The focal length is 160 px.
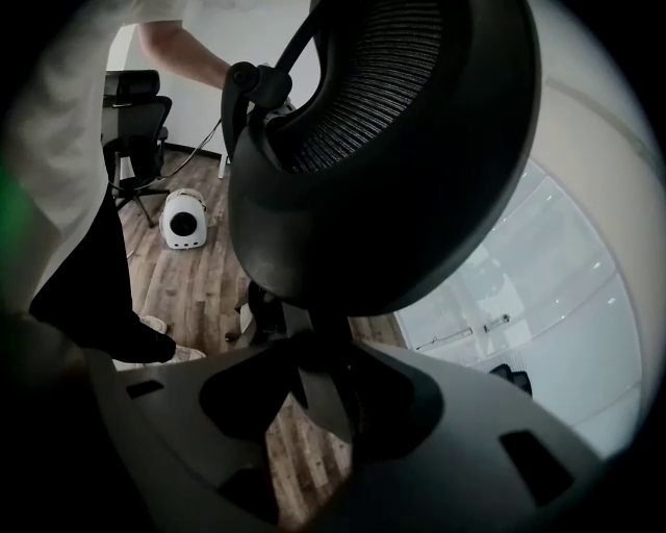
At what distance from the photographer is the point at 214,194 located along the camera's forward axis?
4.627 ft

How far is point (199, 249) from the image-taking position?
1.03m

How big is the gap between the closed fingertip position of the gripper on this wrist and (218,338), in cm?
107.0

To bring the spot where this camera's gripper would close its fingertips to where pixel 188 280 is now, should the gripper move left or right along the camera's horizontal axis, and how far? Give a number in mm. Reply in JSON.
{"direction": "left", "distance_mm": 977}

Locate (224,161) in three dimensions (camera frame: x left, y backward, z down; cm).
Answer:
(126.4, -146.1, -122.3)

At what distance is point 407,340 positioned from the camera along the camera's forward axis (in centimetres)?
174.6

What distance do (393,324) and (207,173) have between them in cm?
303.4

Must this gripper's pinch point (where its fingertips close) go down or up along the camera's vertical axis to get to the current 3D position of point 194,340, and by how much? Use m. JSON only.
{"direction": "down", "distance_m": 0.405}

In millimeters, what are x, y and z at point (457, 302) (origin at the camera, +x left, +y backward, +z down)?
(-1343, -1385, 400)

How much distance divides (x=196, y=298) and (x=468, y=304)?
235.8 cm

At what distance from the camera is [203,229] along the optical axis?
0.95 metres

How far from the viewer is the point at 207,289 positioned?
0.93 m

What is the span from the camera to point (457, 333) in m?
1.31

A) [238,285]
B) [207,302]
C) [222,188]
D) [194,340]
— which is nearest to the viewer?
[194,340]

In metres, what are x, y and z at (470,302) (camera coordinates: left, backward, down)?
(-1.425, -1.268, 0.383)

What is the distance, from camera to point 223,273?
3.478ft

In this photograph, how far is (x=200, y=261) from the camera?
0.99 metres

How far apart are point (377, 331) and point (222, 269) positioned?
1.61m

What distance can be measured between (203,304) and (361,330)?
1.39m

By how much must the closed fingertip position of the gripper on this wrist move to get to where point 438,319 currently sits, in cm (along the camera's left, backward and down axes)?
(-121.7, -140.9, 55.7)

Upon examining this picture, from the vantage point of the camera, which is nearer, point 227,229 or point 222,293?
point 222,293

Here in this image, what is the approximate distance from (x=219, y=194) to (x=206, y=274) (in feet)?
3.38

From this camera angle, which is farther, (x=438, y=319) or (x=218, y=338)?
(x=438, y=319)

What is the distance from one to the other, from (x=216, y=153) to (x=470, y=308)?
12.270 feet

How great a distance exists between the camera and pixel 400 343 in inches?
67.13

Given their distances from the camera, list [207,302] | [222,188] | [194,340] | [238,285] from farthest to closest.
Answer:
[222,188]
[238,285]
[207,302]
[194,340]

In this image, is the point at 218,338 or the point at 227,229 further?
the point at 227,229
